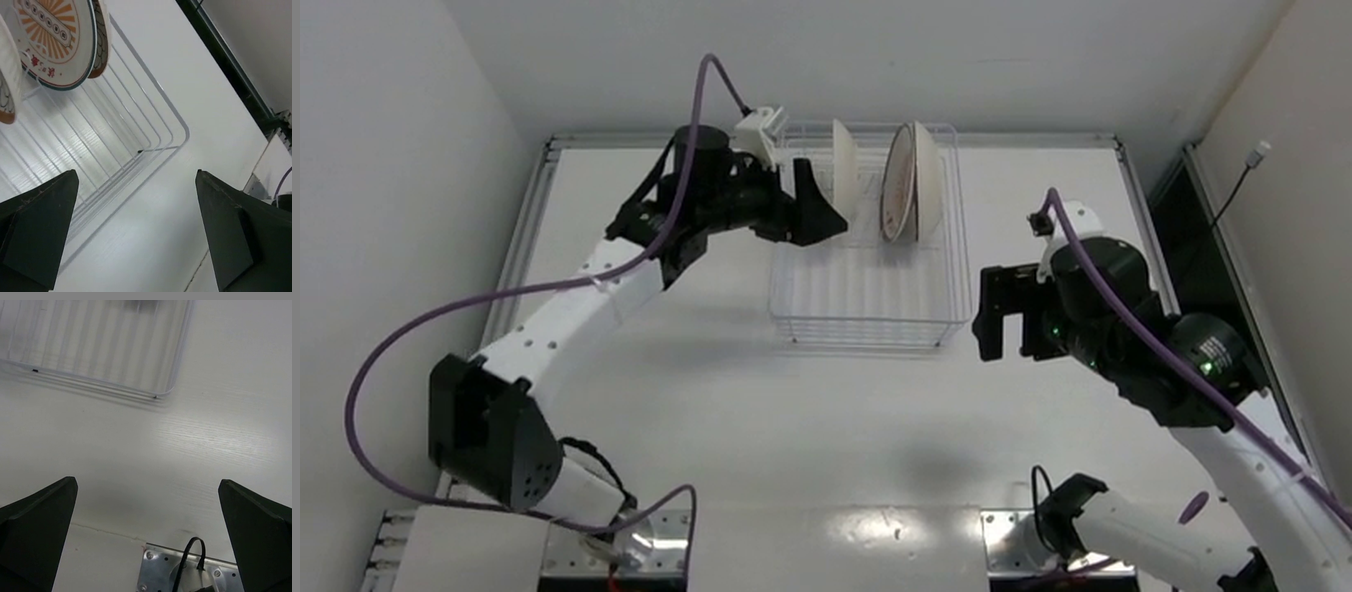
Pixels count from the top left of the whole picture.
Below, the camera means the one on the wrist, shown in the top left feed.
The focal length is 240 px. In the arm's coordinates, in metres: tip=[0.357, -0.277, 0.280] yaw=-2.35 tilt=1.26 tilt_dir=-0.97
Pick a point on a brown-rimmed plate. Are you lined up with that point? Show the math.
Brown-rimmed plate: pixel (101, 46)
Spot straight below the gripper: (55, 208)
Error right in the picture ≈ 0.008 m
Error up in the picture ≈ 0.190 m
Picture right, in the arm's axes = (cos(yaw), sin(yaw)) = (cos(-2.35), sin(-2.35)) = (-0.703, -0.711)
Picture up, in the arm's axes = (-sin(yaw), cos(yaw)) = (0.711, -0.703)
Move = error right * picture right + error up * picture up = 0.008 * (-0.703, -0.711) + 0.190 * (0.711, -0.703) = (0.129, -0.139) m
New position = tip + move = (0.357, -0.277) + (0.129, -0.139) = (0.486, -0.416) m
Length of the move = sqrt(0.129^2 + (-0.139)^2) = 0.190 m
Lined up (within 0.02 m)? 0.190 >= 0.02, so no
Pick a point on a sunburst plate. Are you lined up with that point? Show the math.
Sunburst plate: pixel (54, 38)
Spot straight below the gripper: (55, 208)
Error right in the picture ≈ -0.045 m
Error up in the picture ≈ 0.224 m
Picture right, in the arm's axes = (cos(yaw), sin(yaw)) = (cos(-2.35), sin(-2.35)) = (-0.703, -0.711)
Picture up, in the arm's axes = (-sin(yaw), cos(yaw)) = (0.711, -0.703)
Move = error right * picture right + error up * picture up = -0.045 * (-0.703, -0.711) + 0.224 * (0.711, -0.703) = (0.191, -0.125) m
New position = tip + move = (0.357, -0.277) + (0.191, -0.125) = (0.548, -0.402) m
Length of the move = sqrt(0.191^2 + (-0.125)^2) = 0.228 m
Lined up (within 0.02 m)? 0.228 >= 0.02, so no
